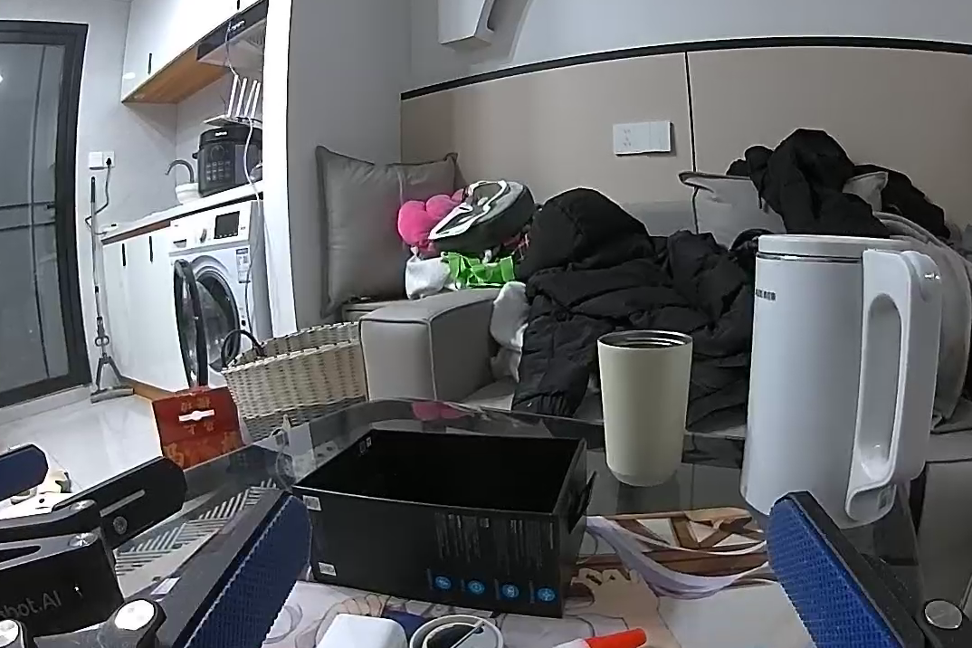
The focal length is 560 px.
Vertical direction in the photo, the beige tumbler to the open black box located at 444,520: down.
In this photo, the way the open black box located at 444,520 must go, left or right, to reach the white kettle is right.
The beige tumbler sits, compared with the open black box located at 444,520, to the right in the photo.
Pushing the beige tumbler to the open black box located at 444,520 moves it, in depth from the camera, closer
